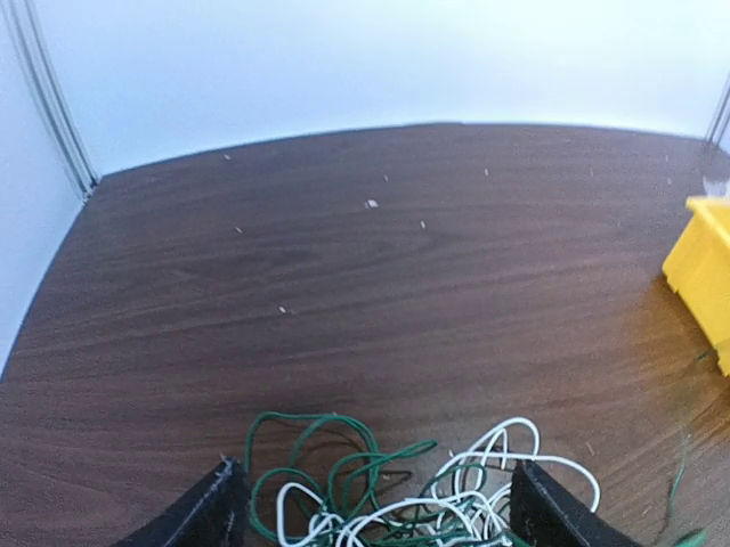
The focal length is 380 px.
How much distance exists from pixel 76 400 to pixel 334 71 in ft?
1.49

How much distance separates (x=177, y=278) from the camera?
29.6cm

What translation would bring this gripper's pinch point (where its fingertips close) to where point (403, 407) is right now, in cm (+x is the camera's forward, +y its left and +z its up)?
(12.8, -1.6, -1.9)

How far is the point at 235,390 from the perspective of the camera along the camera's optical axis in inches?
9.00

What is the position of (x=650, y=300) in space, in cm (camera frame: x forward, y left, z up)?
(27.0, -23.5, -1.2)

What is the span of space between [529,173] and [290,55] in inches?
12.74

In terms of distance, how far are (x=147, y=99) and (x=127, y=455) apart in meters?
0.44

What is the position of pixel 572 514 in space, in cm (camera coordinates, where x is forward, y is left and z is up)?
(6.2, -4.1, -4.7)

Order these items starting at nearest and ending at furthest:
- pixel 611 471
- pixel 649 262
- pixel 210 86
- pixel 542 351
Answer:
1. pixel 611 471
2. pixel 542 351
3. pixel 649 262
4. pixel 210 86

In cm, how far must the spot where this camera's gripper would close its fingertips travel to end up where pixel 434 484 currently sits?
11.4

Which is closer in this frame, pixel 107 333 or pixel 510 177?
pixel 107 333

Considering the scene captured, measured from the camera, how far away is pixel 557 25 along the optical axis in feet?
1.36

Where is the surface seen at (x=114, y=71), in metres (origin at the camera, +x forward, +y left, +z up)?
(0.368, 0.339, 0.279)

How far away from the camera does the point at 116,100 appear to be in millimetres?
398

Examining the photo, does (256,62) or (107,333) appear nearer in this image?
(107,333)

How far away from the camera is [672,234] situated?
329 mm

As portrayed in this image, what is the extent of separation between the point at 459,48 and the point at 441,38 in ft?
0.09

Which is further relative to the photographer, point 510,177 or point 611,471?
point 510,177

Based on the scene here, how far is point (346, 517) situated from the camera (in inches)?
6.93

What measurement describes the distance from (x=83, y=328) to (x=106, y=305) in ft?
0.10

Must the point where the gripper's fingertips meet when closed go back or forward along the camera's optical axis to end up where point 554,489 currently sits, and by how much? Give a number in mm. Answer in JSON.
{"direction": "back", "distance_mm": 20}

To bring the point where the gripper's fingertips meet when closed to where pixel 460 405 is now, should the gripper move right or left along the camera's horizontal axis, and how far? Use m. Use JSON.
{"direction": "right", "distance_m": 0.051}

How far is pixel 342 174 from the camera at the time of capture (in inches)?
15.48

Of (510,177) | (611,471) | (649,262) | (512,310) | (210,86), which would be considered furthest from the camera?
(210,86)

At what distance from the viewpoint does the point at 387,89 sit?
468mm

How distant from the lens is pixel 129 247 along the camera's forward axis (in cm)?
32.6

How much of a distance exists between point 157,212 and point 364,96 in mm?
299
